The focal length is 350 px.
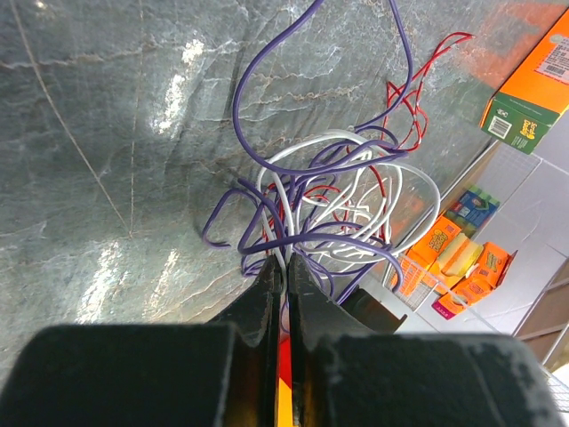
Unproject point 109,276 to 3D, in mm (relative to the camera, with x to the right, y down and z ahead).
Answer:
(-63, 22, 121)

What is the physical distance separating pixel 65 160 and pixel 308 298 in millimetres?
71

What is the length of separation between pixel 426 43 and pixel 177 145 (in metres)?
0.15

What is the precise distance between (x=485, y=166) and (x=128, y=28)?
2.389ft

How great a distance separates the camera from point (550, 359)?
464 mm

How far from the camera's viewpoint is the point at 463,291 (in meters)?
0.59

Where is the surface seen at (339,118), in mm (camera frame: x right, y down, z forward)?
(24, -47, 171)

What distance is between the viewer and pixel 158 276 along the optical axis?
0.14m

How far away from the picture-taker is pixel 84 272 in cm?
11.2

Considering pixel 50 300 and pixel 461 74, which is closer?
pixel 50 300

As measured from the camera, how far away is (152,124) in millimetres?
97

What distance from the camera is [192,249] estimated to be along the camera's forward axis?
0.15 m

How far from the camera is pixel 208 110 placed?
10.8cm

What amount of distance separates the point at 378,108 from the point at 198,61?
126 millimetres

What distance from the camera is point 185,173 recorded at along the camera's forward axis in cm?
11.8

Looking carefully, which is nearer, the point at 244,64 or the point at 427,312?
the point at 244,64

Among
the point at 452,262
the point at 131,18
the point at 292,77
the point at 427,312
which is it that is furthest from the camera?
the point at 427,312

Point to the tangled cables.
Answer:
(338, 205)
